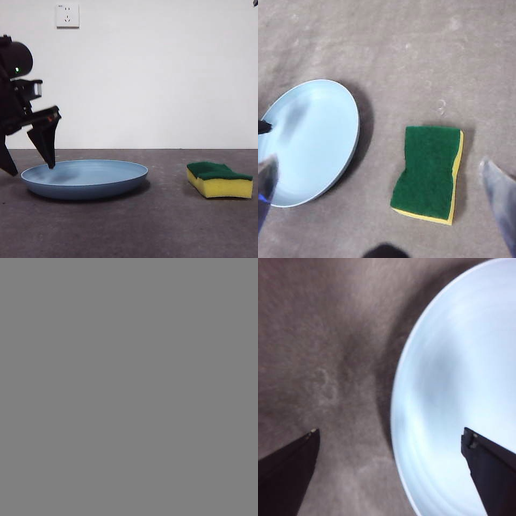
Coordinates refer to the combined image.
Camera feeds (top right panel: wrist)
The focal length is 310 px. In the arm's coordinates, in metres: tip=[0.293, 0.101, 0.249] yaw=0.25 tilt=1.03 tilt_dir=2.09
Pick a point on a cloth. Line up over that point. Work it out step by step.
Cloth: at (429, 172)
Going straight down, the gripper lands at: (473, 254)
Offset right in the image ≈ -0.028 m
Offset up in the image ≈ 0.077 m
Image right, in the arm's axes = (cos(yaw), sin(yaw)) = (cos(0.25), sin(0.25)) = (0.969, 0.247)
Image up, in the arm's axes = (-sin(yaw), cos(yaw)) = (-0.247, 0.969)
Move = offset right · image right + offset up · image up = -0.028 · (0.969, 0.247) + 0.077 · (-0.247, 0.969) = (-0.046, 0.068) m
Target = tip + move = (0.293, 0.101) + (-0.046, 0.068) = (0.247, 0.169) m
Length of the move = √((-0.046)² + 0.068²) = 0.082 m
Lined up already (within 0.02 m)? 0.082 ≥ 0.02, so no
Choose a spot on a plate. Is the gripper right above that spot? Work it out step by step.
Plate: at (310, 138)
Going straight down, the gripper lands at: (473, 254)
Offset right in the image ≈ -0.217 m
Offset up in the image ≈ 0.174 m
Image right, in the arm's axes = (cos(yaw), sin(yaw)) = (cos(0.25), sin(0.25)) = (0.969, 0.247)
Image up, in the arm's axes = (-sin(yaw), cos(yaw)) = (-0.247, 0.969)
Move = offset right · image right + offset up · image up = -0.217 · (0.969, 0.247) + 0.174 · (-0.247, 0.969) = (-0.253, 0.115) m
Target = tip + move = (0.293, 0.101) + (-0.253, 0.115) = (0.040, 0.216) m
Length of the move = √((-0.253)² + 0.115²) = 0.278 m
Lined up (within 0.02 m)? 0.278 ≥ 0.02, so no
